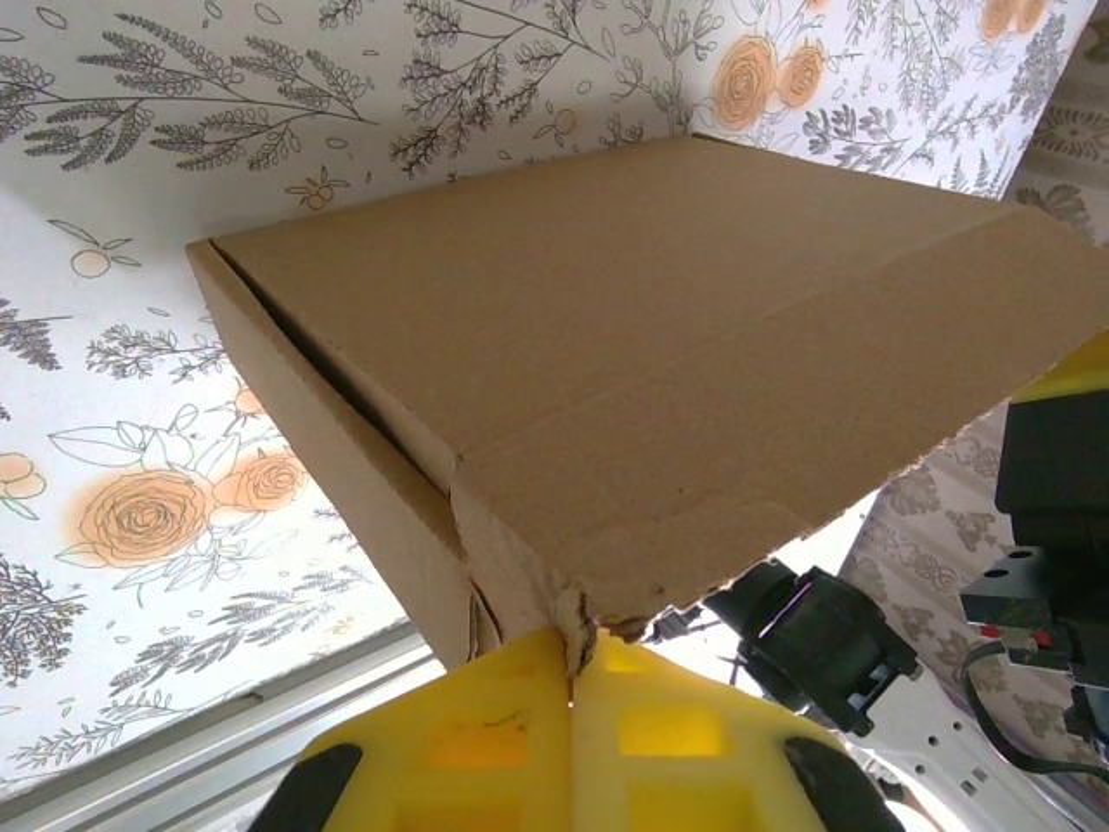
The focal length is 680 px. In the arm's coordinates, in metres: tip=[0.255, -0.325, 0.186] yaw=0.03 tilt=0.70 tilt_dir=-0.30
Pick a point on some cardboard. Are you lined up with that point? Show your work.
Cardboard: pixel (595, 377)
Going straight down, the gripper lands at: (481, 564)
Gap right in the picture ≈ 0.031 m
Gap up in the picture ≈ 0.018 m
Picture right, in the arm's axes = (cos(yaw), sin(yaw)) = (cos(0.03), sin(0.03)) = (1.000, 0.030)
Picture up, in the arm's axes = (-sin(yaw), cos(yaw)) = (-0.030, 1.000)
Move = gap right * picture right + gap up * picture up = 0.031 * (1.000, 0.030) + 0.018 * (-0.030, 1.000) = (0.030, 0.019) m
Goal = tip + move = (0.255, -0.325) + (0.030, 0.019) = (0.285, -0.306) m
Distance to move = sqrt(0.030^2 + 0.019^2) = 0.036 m
Lined up (within 0.02 m)? 0.036 >= 0.02, so no
